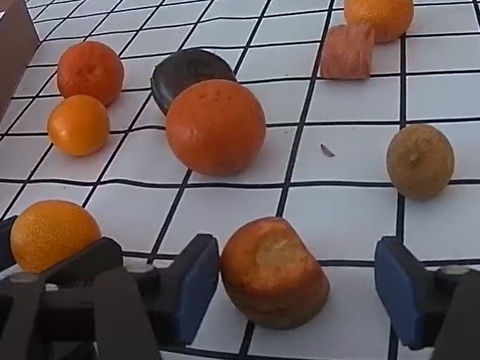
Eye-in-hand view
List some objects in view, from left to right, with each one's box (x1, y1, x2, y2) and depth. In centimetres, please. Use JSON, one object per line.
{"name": "orange fruit", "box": [10, 200, 102, 273], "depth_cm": 17.3}
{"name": "orange fruit", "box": [47, 94, 110, 156], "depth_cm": 24.7}
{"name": "orange fruit", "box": [57, 40, 124, 106], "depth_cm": 27.9}
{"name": "orange fruit", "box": [165, 80, 266, 175], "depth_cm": 21.4}
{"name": "brown round fruit", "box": [219, 217, 329, 329], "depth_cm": 15.3}
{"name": "brown mushroom", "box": [319, 23, 374, 80], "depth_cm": 26.4}
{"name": "brown round fruit", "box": [386, 124, 454, 200], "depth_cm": 19.3}

